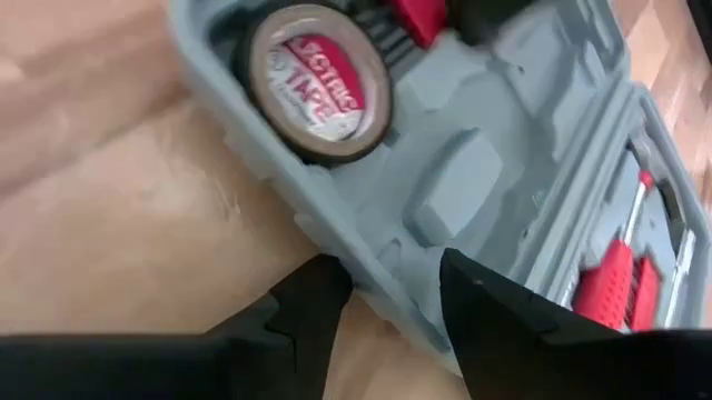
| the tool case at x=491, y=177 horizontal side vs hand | Right |
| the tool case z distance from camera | 0.121 m |
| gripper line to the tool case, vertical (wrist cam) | 0.022 m up |
